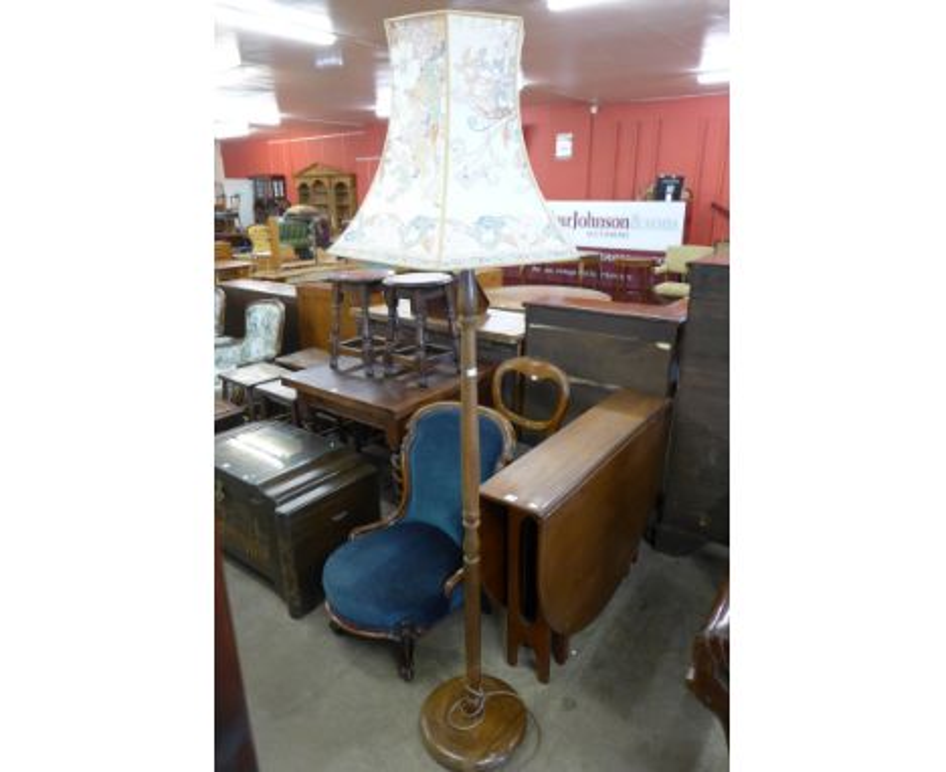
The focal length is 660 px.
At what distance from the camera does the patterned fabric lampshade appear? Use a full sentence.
The z-distance from the camera to the patterned fabric lampshade is 1.26 m.
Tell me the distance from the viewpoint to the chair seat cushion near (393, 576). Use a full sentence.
The z-distance from the camera to the chair seat cushion near (393, 576) is 2.07 m.
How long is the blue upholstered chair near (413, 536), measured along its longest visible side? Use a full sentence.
The longest side of the blue upholstered chair near (413, 536) is approximately 0.82 m.
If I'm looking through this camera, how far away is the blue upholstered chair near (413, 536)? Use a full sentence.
The estimated depth of the blue upholstered chair near (413, 536) from the camera is 2.23 m.
